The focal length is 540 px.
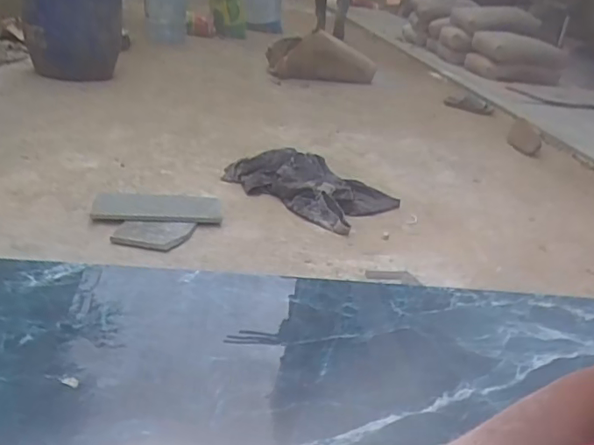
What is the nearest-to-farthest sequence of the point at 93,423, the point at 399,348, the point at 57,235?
1. the point at 93,423
2. the point at 399,348
3. the point at 57,235

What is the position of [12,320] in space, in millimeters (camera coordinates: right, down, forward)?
(-388, 133, 739)

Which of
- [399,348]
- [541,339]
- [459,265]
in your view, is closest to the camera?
[399,348]

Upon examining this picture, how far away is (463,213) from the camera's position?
5.095ft

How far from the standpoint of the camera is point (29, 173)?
1406 millimetres

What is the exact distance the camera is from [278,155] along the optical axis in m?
1.567

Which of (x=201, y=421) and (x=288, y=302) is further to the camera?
(x=288, y=302)

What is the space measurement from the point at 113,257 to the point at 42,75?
5.215 ft

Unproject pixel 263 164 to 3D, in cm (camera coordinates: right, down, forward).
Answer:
(-9.8, -16.9, 156.6)

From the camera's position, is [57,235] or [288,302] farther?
[57,235]

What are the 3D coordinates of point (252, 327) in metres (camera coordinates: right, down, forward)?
(-0.065, 0.154, 0.799)

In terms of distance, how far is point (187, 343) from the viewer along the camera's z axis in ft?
2.435

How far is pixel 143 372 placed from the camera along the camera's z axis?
0.682m

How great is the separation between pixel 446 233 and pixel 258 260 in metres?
0.554

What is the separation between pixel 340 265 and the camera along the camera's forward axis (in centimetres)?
121.6

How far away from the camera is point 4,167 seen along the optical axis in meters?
1.453

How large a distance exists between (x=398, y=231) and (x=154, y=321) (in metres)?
0.807

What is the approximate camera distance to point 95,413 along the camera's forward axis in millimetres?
619

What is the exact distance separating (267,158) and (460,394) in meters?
0.998

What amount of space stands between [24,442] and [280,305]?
1.295 ft

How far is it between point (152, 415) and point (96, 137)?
1263 mm

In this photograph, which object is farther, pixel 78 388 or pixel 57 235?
pixel 57 235

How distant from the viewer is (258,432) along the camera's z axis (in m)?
0.621
